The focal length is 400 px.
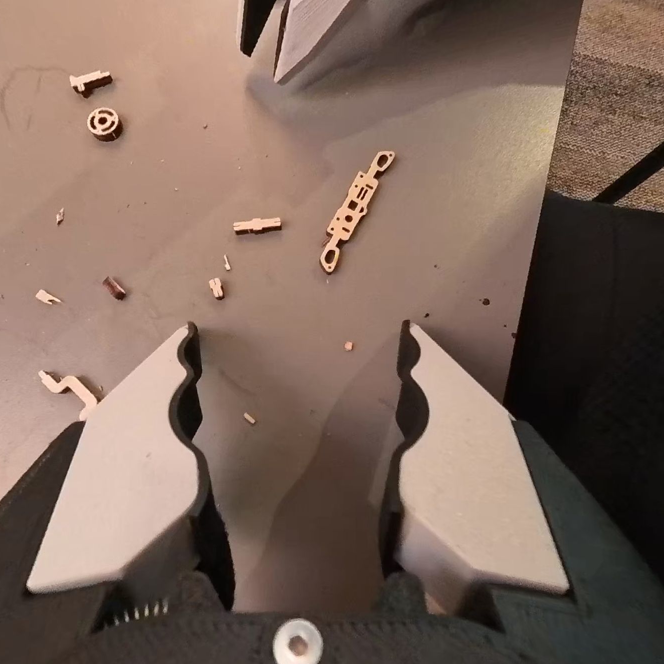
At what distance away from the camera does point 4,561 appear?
0.055 m

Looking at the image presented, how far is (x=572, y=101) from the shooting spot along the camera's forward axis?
104.6 centimetres

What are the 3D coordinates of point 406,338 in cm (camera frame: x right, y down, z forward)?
(2.2, 0.3, 12.6)

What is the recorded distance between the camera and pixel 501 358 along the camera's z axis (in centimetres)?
15.6

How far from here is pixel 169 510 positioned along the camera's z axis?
0.065 m

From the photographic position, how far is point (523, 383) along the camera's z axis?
0.158 metres

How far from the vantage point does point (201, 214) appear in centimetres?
16.3

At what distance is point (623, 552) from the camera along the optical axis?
0.211 feet

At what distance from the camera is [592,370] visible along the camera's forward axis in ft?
0.528

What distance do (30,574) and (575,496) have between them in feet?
0.299

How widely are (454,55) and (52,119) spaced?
17.3cm

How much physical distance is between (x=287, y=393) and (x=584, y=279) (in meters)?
0.131

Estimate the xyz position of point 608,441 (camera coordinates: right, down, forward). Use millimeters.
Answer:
(98, 41, 150)

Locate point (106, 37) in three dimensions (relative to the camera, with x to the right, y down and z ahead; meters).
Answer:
(-0.100, -0.126, 0.181)

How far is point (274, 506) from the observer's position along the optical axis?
135 mm
